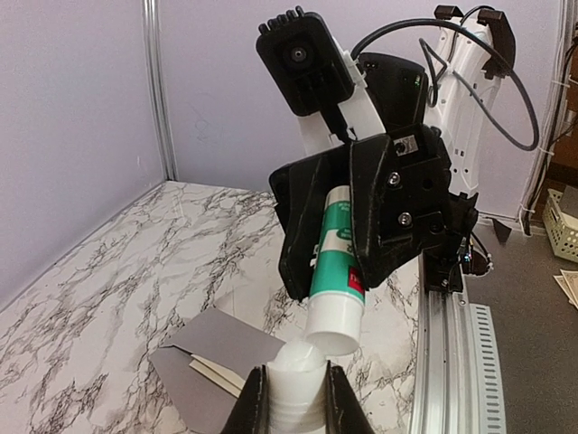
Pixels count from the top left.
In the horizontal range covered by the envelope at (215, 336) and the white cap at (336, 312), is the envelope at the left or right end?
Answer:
left
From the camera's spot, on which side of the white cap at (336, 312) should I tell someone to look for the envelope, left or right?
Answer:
left
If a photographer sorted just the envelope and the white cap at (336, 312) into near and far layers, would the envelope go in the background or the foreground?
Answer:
the background
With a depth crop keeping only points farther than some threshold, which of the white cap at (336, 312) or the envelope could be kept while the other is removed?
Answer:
the envelope
